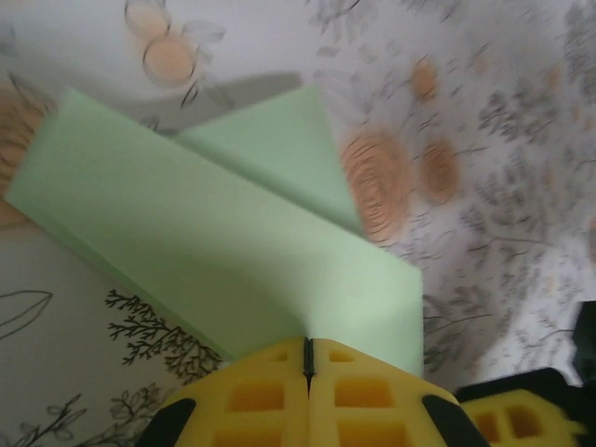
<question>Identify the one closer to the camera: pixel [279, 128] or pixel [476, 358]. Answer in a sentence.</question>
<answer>That would be pixel [279, 128].</answer>
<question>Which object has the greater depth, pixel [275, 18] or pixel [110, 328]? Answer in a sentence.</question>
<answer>Pixel [275, 18] is farther.</answer>
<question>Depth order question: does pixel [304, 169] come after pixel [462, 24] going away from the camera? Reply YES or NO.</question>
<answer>NO</answer>
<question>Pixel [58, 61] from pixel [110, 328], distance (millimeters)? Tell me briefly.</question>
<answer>Roughly 57 mm.</answer>
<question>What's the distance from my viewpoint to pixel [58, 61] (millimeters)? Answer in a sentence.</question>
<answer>The depth is 74 mm.</answer>
